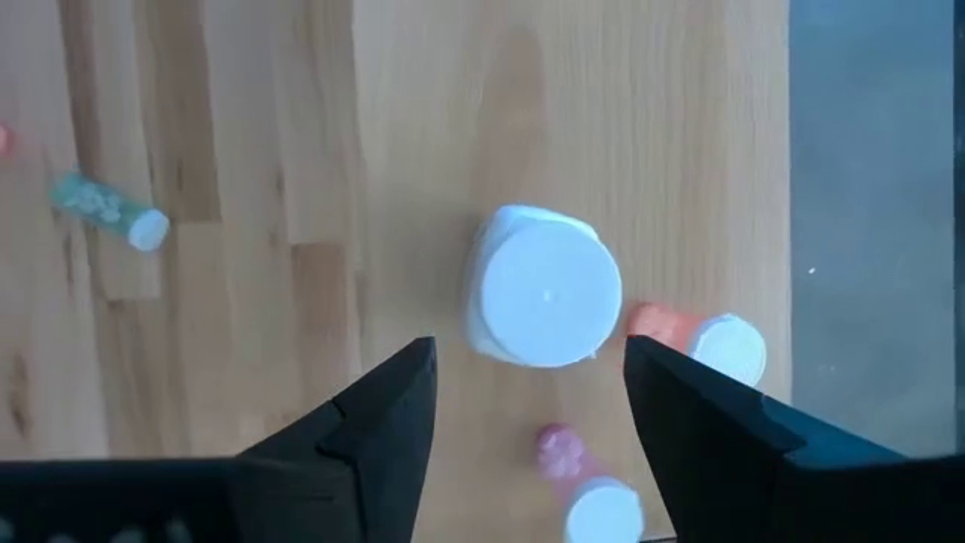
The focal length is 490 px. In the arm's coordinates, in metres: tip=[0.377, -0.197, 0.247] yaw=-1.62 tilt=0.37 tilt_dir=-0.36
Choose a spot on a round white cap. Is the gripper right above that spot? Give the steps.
Round white cap: pixel (551, 288)
Going straight down, the gripper lands at: (524, 342)
Error right in the picture ~ 0.006 m
Error up in the picture ~ 0.014 m
Picture right, in the arm's axes = (cos(yaw), sin(yaw)) = (cos(-1.62), sin(-1.62)) = (-0.049, -0.999)
Picture up, in the arm's axes = (-sin(yaw), cos(yaw)) = (0.999, -0.049)
Move = error right * picture right + error up * picture up = 0.006 * (-0.049, -0.999) + 0.014 * (0.999, -0.049) = (0.014, -0.007) m
New position = tip + move = (0.377, -0.197) + (0.014, -0.007) = (0.391, -0.204) m
Distance to move = sqrt(0.014**2 + (-0.007)**2) = 0.016 m
Lined up (within 0.02 m)? 0.016 < 0.02, so yes
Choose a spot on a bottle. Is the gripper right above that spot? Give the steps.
Bottle: pixel (82, 196)
Going straight down, the gripper lands at: (524, 342)
Error right in the picture ~ -0.255 m
Error up in the picture ~ 0.067 m
Picture right, in the arm's axes = (cos(yaw), sin(yaw)) = (cos(-1.62), sin(-1.62)) = (-0.049, -0.999)
Picture up, in the arm's axes = (-sin(yaw), cos(yaw)) = (0.999, -0.049)
Move = error right * picture right + error up * picture up = -0.255 * (-0.049, -0.999) + 0.067 * (0.999, -0.049) = (0.079, 0.251) m
New position = tip + move = (0.377, -0.197) + (0.079, 0.251) = (0.456, 0.054) m
Distance to move = sqrt(0.079**2 + 0.251**2) = 0.263 m
Lined up (within 0.02 m)? 0.263 >= 0.02, so no
